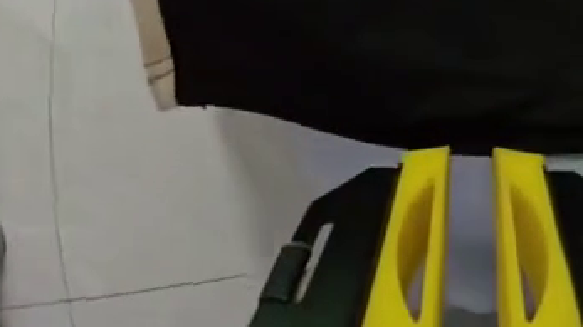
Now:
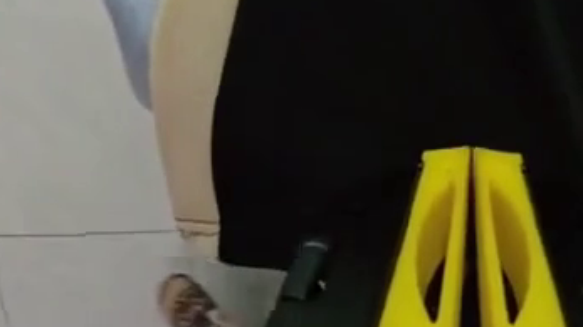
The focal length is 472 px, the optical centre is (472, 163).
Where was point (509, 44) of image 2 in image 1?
out of view
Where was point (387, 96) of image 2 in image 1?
out of view
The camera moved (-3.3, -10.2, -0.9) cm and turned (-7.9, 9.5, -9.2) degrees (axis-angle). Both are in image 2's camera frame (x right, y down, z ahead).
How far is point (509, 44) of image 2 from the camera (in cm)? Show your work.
Match in image 1: out of view, so can't triangulate
Depth by eye: about 17.7 cm
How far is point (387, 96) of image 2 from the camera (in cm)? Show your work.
Match in image 1: out of view, so can't triangulate
Depth by eye: about 16.1 cm
